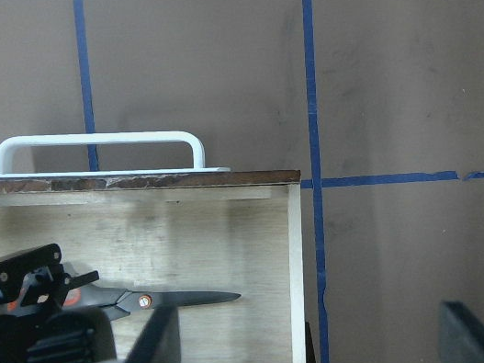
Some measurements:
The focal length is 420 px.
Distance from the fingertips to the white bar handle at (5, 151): 29.8 centimeters.
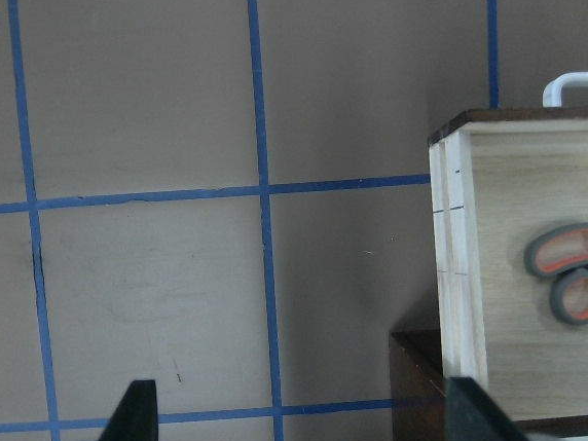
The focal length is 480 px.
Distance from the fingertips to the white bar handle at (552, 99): 32.3 centimeters.
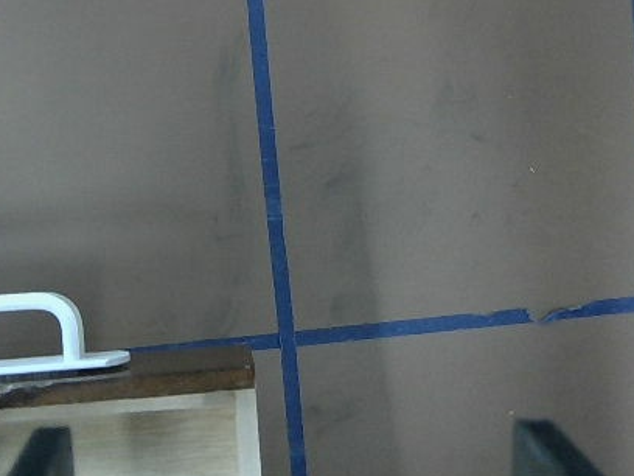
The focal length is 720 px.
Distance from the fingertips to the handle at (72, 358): 18.1 centimeters.
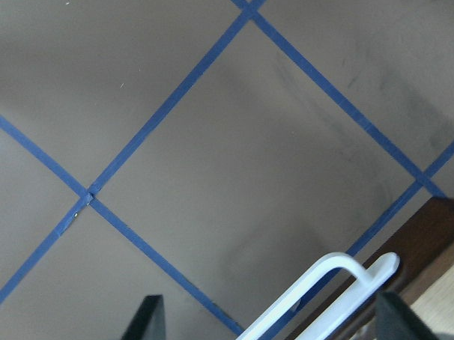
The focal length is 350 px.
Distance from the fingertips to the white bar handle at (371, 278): 9.9 centimeters.
